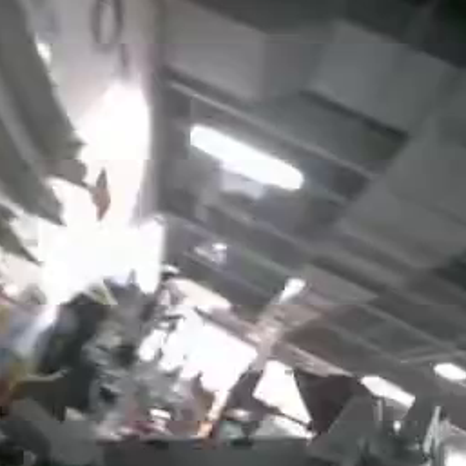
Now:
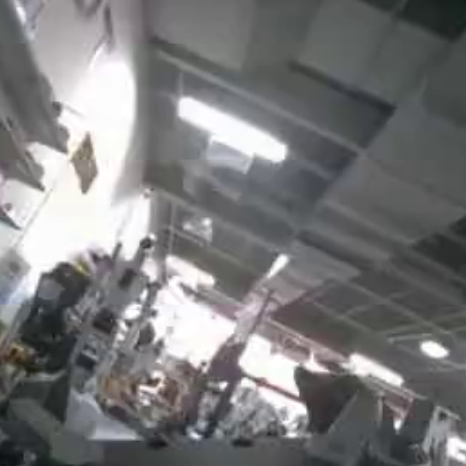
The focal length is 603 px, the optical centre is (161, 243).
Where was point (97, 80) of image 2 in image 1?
[112, 112]
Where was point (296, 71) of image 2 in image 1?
[308, 100]
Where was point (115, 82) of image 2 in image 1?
[130, 113]
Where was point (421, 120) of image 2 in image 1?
[437, 148]
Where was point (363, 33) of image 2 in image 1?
[375, 63]
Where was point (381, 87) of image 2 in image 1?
[394, 116]
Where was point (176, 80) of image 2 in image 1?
[189, 109]
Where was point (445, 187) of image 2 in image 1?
[461, 213]
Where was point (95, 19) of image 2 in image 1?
[111, 53]
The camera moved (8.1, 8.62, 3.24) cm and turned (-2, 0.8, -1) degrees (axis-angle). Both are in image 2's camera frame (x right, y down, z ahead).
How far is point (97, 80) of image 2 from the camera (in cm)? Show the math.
Same point in image 1: (112, 112)
Lens distortion: small
Without the rotation = (112, 112) rotated by (2, -0.8, 1) degrees = (106, 89)
Parallax in x = 106 - 97 = 9 px, too small to triangulate
Depth by eye ≈ 524.4 cm
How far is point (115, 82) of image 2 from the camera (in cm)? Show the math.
Same point in image 1: (130, 113)
Lens distortion: small
Without the rotation = (130, 113) rotated by (2, -0.8, 1) degrees = (124, 90)
Parallax in x = 124 - 115 = 9 px, too small to triangulate
Depth by eye ≈ 583.2 cm
